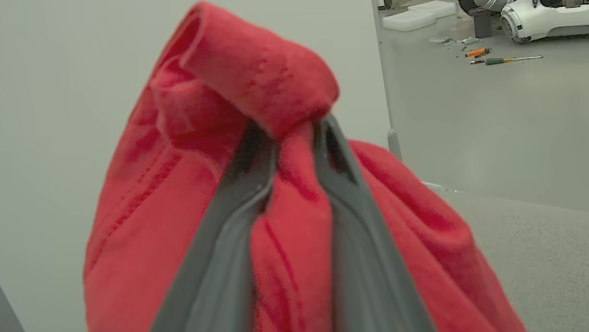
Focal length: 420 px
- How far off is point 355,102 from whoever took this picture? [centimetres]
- 106.3 centimetres
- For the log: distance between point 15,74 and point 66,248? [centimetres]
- 23.6 centimetres
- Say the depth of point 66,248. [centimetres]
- 55.5 centimetres
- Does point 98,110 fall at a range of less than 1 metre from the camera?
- yes
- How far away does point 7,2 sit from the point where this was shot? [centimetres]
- 44.3 centimetres
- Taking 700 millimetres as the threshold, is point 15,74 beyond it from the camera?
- no
